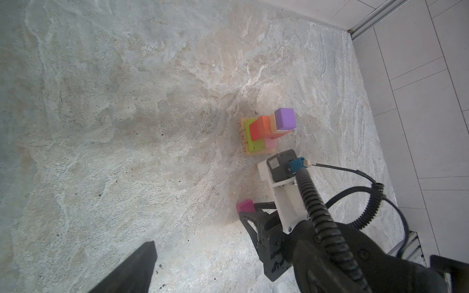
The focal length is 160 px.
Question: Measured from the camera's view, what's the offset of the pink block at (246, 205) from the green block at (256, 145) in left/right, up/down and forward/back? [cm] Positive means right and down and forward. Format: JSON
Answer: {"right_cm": -2.1, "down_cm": 10.8, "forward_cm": -1.1}

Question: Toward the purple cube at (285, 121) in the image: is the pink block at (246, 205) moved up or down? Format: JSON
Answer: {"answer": "up"}

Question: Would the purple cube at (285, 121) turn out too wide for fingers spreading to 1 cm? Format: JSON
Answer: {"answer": true}

